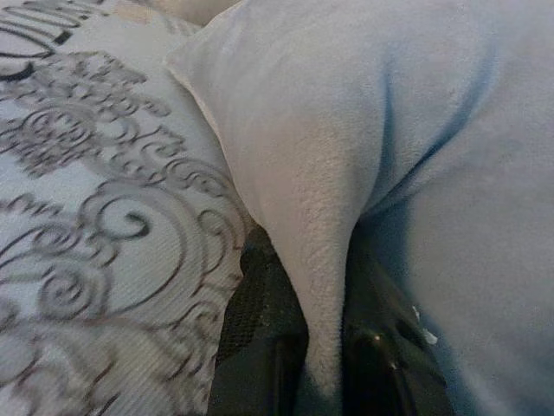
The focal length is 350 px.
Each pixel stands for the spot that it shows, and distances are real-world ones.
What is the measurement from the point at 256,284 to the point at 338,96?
0.151ft

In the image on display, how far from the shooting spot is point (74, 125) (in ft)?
0.513

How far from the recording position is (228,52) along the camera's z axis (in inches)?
6.48

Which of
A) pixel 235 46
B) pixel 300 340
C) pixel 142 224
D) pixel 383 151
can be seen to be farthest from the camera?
pixel 235 46

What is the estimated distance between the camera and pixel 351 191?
7.2 cm

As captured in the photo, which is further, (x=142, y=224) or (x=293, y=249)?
(x=142, y=224)

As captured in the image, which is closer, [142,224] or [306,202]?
[306,202]

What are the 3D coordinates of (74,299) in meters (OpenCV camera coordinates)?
(-0.058, 0.024, 0.098)

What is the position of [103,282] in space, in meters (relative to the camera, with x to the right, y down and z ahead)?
(-0.052, 0.021, 0.103)

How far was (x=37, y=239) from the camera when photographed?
0.107 metres

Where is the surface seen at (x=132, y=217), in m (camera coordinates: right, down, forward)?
(-0.052, 0.002, 0.122)

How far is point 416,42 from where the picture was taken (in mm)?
95

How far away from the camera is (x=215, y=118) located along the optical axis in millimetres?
148

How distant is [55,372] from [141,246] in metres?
0.041

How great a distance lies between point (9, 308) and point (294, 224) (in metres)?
0.080

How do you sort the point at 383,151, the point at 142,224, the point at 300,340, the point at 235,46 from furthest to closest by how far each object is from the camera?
the point at 235,46, the point at 142,224, the point at 383,151, the point at 300,340

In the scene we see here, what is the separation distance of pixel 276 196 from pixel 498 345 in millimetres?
55

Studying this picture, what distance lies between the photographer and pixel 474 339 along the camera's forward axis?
0.249 ft

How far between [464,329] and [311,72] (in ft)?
0.233

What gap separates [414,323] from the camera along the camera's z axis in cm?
6.2

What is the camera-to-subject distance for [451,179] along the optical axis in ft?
0.289

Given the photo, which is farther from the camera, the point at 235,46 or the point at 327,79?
the point at 235,46

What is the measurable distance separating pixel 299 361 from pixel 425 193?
0.177 ft
